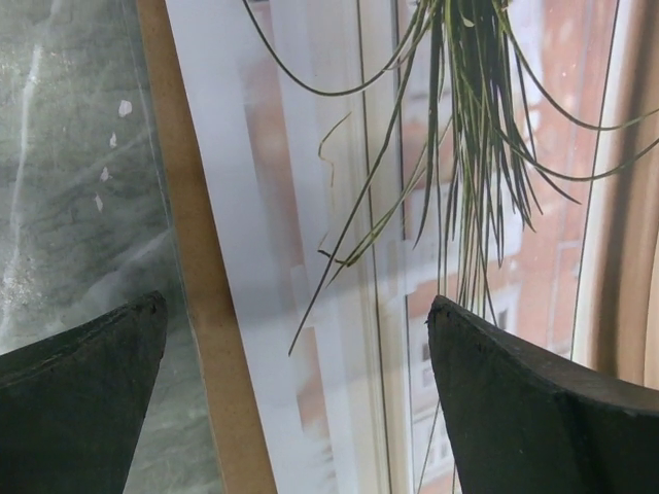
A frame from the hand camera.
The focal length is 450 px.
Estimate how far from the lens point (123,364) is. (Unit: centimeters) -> Roughly 11 cm
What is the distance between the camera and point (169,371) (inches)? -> Roughly 6 in
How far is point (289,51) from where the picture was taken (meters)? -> Roughly 0.14 m
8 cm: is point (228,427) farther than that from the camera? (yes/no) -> Yes
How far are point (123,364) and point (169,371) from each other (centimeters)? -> Roughly 5 cm
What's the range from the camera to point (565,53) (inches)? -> Roughly 7 in
